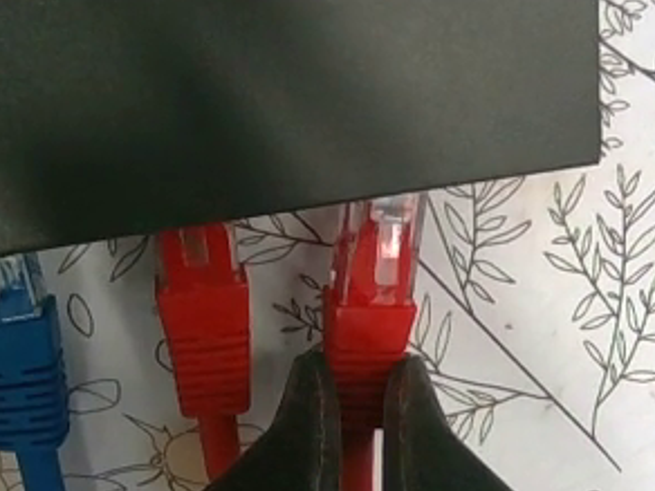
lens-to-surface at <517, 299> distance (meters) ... 0.156
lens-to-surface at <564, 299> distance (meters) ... 0.157
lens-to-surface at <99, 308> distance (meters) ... 0.144
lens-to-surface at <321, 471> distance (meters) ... 0.096
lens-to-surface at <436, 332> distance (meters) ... 0.155
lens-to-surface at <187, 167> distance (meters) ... 0.105
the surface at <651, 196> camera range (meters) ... 0.154
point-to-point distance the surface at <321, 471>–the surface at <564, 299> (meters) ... 0.077
